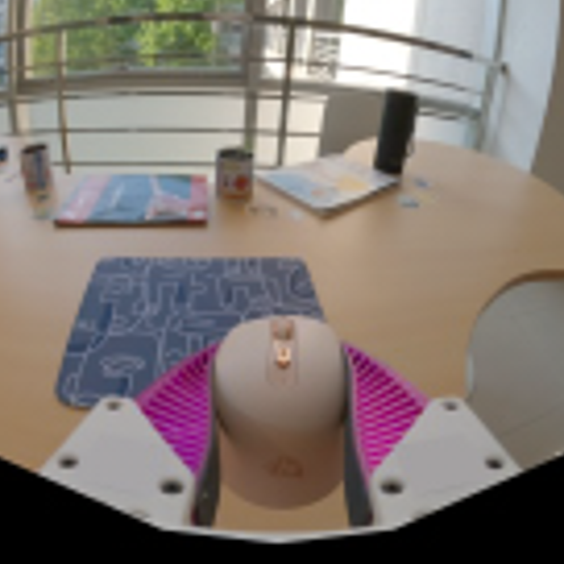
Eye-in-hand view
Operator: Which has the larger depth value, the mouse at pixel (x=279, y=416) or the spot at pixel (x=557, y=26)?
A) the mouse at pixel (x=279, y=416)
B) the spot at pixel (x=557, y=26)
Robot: B
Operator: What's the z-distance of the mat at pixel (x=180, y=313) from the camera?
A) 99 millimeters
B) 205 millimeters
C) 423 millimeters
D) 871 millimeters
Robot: C
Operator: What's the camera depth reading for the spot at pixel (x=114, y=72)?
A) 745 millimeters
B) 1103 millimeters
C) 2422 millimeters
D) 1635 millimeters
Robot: D
